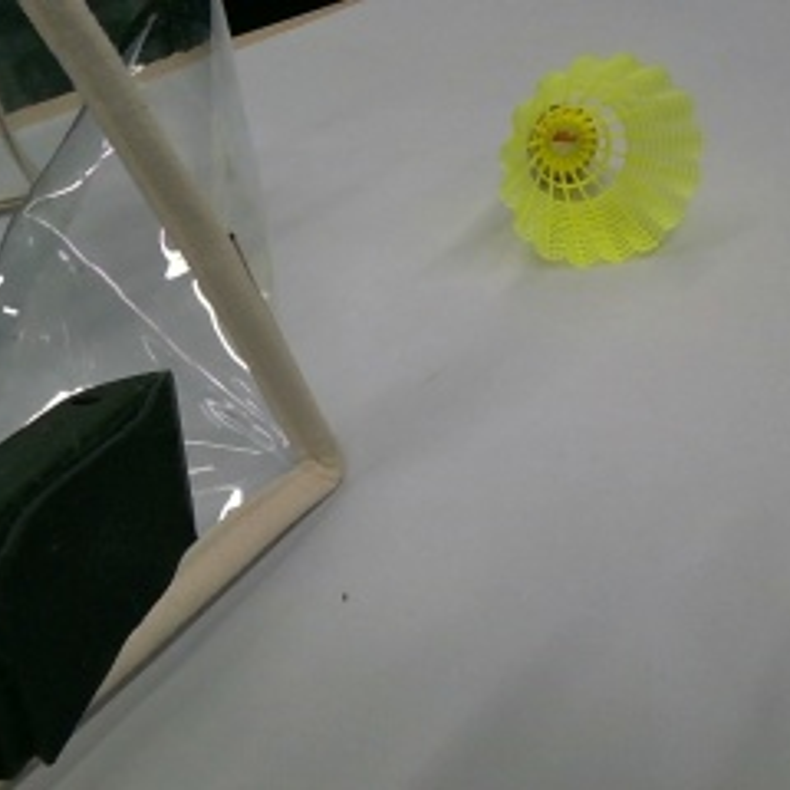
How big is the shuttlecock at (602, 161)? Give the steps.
Physical size ≈ 6.2 cm
Endpoints: (602, 60), (602, 261)
Apparent size = 261 - 60 = 201 px
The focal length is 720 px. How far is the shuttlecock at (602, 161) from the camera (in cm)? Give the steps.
Distance from the camera = focal length × physical size / apparent size = 720 × 6.2 / 201 = 22.2 cm
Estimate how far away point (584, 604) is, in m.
0.146
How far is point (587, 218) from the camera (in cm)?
24.1
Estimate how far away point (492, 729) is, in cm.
12.8
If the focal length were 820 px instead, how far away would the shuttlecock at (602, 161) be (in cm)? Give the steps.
Distance from the camera = focal length × physical size / apparent size = 820 × 6.2 / 201 = 25.3 cm
